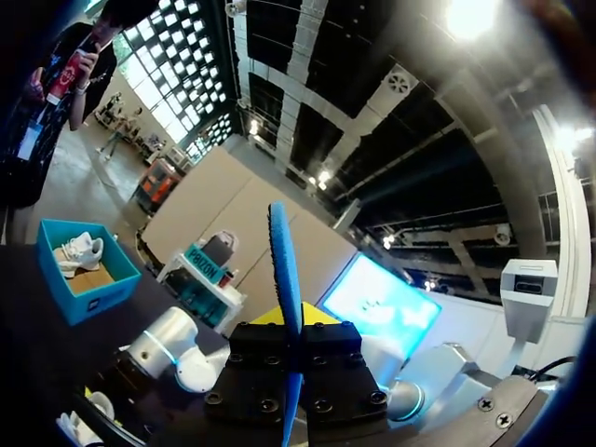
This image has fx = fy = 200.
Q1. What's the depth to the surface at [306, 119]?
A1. Approximately 5.843 m

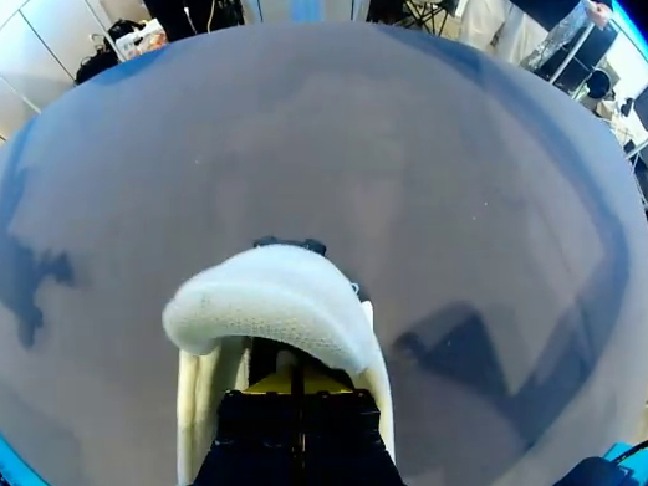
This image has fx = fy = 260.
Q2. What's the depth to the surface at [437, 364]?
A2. Approximately 0.151 m

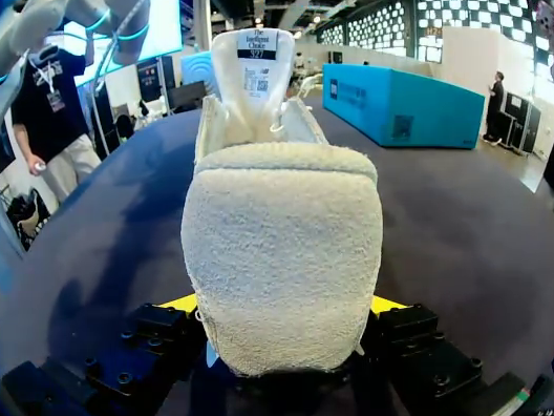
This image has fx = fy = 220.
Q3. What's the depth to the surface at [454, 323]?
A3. Approximately 0.103 m

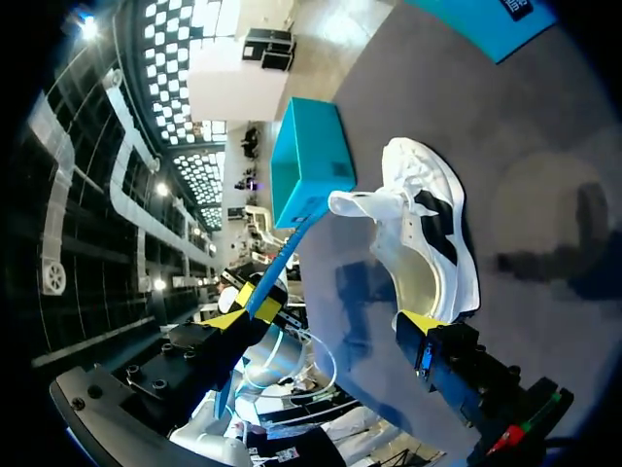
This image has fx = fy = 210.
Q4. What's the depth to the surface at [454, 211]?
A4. Approximately 0.226 m

